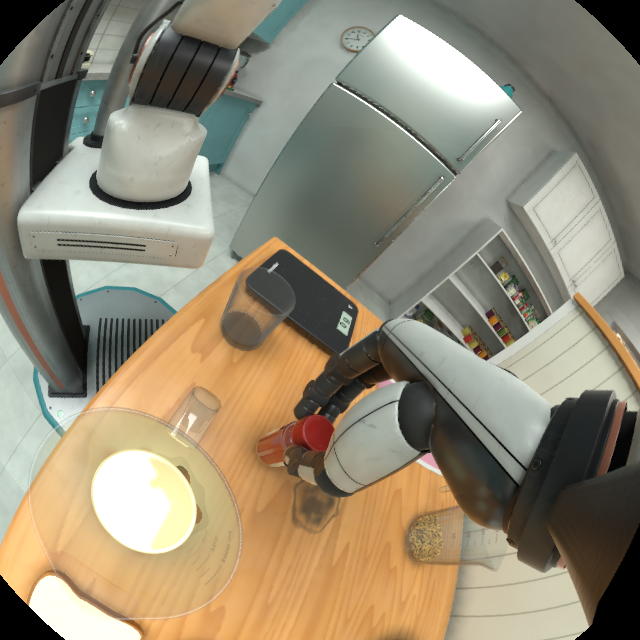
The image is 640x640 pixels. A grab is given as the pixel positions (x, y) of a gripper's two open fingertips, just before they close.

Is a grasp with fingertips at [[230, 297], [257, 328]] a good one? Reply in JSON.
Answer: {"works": false, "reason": "too_narrow"}

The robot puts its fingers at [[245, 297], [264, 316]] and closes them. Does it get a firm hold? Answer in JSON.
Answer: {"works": false, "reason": "misses"}

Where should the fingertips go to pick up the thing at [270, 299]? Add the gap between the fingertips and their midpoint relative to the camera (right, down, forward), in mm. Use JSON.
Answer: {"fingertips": [[229, 285], [286, 323]], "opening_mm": 90, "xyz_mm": [-81, -20, 315]}

